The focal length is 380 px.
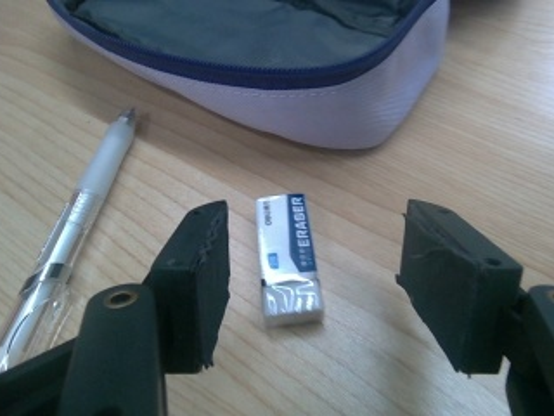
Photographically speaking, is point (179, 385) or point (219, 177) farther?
point (219, 177)

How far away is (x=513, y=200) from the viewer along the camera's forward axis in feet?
0.44

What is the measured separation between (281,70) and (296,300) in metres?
0.07

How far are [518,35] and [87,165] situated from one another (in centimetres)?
22.5

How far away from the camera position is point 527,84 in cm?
17.1

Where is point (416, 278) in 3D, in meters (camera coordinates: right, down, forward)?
(0.034, 0.017, 0.090)

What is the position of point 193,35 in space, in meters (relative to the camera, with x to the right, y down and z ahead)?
(-0.046, -0.095, 0.207)

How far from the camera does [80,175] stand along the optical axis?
0.16 metres

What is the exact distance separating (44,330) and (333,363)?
0.09 m

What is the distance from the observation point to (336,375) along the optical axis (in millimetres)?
108

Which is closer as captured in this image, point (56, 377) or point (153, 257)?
point (56, 377)

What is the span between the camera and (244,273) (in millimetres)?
129

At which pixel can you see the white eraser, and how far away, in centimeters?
[291, 260], 11.7 centimeters

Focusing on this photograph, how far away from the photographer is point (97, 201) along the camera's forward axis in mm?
148

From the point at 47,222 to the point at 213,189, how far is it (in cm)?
6.7

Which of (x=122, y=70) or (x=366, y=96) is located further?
(x=122, y=70)

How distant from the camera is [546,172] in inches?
5.54

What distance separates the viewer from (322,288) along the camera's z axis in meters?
0.12
